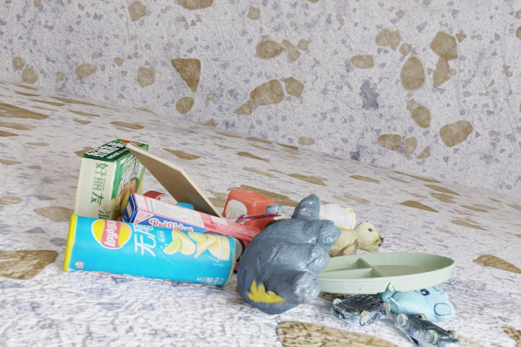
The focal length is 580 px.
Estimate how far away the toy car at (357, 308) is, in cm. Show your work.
Opposite edges: (331, 310), (390, 310)
Actual span across the line of sight ~ 7.8 cm
Span in pixels = 390 - 331 = 59 px
Depth = focal length * actual span / span in pixels = 580 * 7.8 / 59 = 76.7 cm
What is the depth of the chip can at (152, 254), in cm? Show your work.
Opposite edges: (67, 240), (235, 264)
Actual span across the line of sight ~ 22.0 cm
Span in pixels = sqrt((235 - 67)**2 + (264 - 240)**2) = 170 px
Depth = focal length * actual span / span in pixels = 580 * 22.0 / 170 = 75.1 cm
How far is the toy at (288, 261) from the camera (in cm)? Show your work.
Opposite edges: (244, 299), (339, 228)
Actual span across the line of sight ~ 15.3 cm
Span in pixels = sqrt((339 - 244)**2 + (299 - 228)**2) = 119 px
Depth = focal length * actual span / span in pixels = 580 * 15.3 / 119 = 74.6 cm
